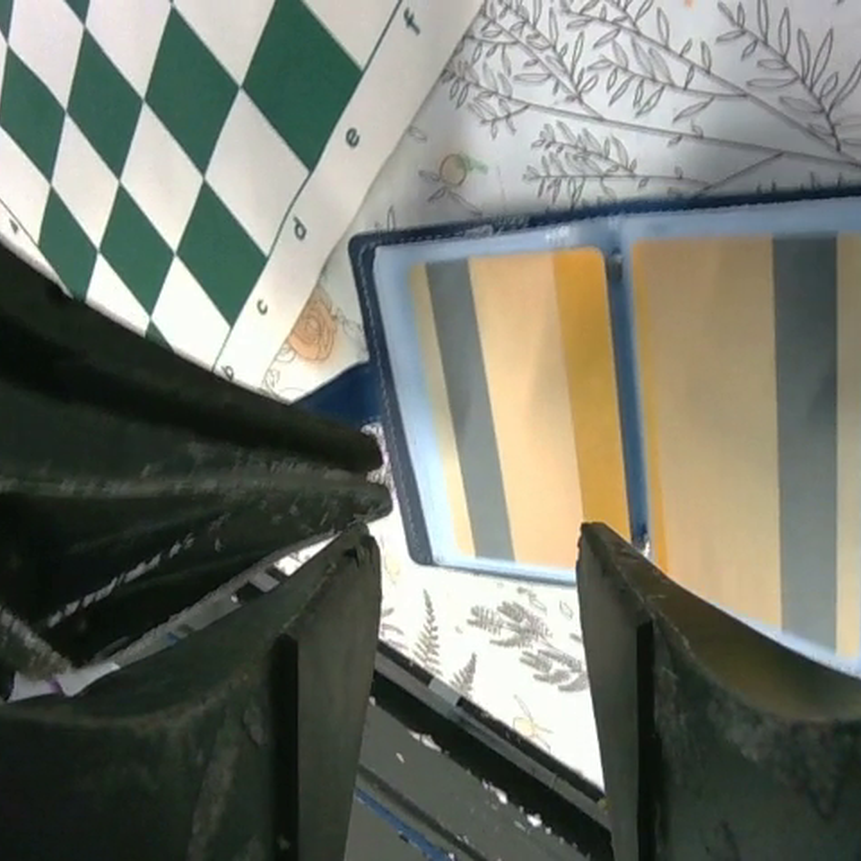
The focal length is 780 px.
Prompt: need to line the fingers up with the card holder at (x=573, y=278), which way, left or right?
Response: Right.

Prompt: How far does the TCP still need to travel forward to reach the level of the card holder at (x=573, y=278) (m)?
Response: 0.063m in the pointing direction.

